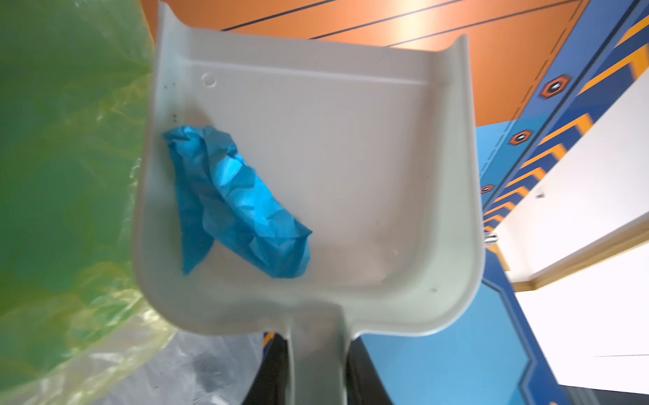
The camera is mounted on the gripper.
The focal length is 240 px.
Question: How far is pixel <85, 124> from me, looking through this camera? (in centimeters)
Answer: About 14.2 centimeters.

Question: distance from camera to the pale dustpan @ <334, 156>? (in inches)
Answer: That's 4.5 inches.

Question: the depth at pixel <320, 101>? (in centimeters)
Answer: Somewhere near 11.3 centimeters.

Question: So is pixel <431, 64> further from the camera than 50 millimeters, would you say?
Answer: yep

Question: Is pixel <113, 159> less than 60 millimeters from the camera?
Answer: nope

